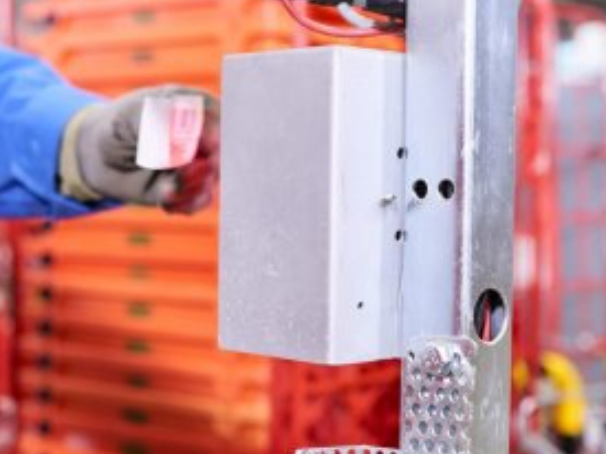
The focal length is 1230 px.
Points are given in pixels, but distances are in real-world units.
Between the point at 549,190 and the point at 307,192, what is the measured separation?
4.28m

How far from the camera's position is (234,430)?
3319 millimetres

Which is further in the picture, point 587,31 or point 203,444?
point 587,31

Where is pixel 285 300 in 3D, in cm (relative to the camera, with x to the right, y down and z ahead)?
(-2, 8, 128)

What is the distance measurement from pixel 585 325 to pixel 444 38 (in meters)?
6.06

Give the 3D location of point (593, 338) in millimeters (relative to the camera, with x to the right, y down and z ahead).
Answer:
(1593, 608, 6854)

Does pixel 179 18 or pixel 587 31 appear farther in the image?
pixel 587 31

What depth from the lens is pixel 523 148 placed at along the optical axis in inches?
175

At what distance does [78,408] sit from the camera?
3.80 m

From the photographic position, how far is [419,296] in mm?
1309

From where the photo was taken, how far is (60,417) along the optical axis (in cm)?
385

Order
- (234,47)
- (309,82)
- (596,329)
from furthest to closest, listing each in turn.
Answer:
(596,329)
(234,47)
(309,82)

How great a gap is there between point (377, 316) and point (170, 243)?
7.36 feet

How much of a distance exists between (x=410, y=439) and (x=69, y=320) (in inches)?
104

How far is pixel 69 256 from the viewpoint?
377cm

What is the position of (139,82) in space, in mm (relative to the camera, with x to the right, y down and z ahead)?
(-471, -416, 3515)

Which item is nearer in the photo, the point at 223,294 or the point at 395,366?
the point at 223,294

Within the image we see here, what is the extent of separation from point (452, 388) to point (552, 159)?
488 cm

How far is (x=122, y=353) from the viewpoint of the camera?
364 cm

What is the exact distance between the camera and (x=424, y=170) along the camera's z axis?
1303mm

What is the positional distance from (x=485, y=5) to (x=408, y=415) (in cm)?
44

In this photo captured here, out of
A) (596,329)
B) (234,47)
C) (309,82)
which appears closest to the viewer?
(309,82)

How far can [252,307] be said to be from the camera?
4.32ft
